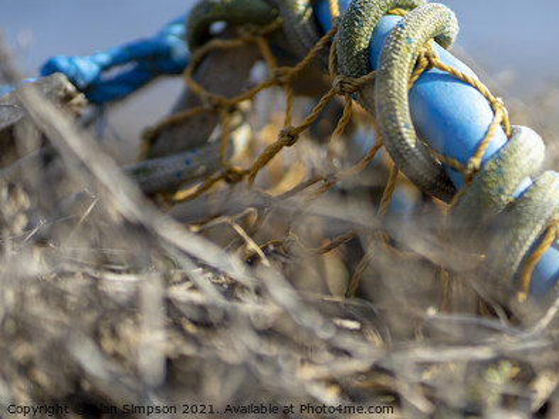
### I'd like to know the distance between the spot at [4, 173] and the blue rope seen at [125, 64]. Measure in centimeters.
8.9

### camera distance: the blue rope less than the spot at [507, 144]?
No.

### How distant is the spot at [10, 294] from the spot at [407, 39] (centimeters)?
20.1

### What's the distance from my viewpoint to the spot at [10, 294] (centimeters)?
49.2

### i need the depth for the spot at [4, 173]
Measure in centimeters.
62.2

